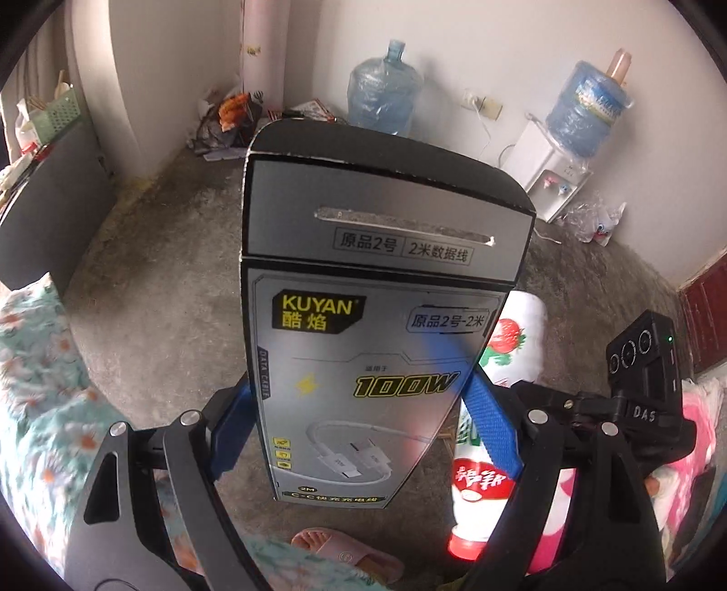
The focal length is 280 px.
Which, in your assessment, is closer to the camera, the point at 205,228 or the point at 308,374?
the point at 308,374

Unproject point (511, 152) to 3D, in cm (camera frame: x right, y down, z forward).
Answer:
(68.0, -63.6, 106.1)

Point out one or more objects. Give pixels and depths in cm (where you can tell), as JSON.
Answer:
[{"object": "floral blanket", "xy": [36, 387]}, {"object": "bottle", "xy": [479, 504]}, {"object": "white dispenser", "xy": [545, 177], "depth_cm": 89.5}, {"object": "pink slipper", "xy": [345, 549]}]

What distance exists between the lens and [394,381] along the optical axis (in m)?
0.091

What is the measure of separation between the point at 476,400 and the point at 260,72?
117.2 cm

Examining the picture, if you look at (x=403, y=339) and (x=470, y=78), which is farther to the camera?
(x=470, y=78)

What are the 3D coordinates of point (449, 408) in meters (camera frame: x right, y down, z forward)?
(0.034, 0.048, 0.102)

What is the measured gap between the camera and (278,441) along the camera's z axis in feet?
0.323

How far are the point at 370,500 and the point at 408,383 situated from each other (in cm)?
9.8

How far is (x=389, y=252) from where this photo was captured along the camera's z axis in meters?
0.069

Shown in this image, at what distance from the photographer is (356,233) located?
6.5 centimetres

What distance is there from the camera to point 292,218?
0.201 feet

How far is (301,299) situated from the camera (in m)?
0.073

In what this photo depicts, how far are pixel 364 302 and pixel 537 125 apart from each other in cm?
125.5

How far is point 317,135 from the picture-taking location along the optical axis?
2.44 inches

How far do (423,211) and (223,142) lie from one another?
97.1cm

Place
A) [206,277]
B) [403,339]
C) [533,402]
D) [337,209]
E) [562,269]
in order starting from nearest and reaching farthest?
[337,209]
[403,339]
[533,402]
[206,277]
[562,269]

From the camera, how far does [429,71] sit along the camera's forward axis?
85.7cm
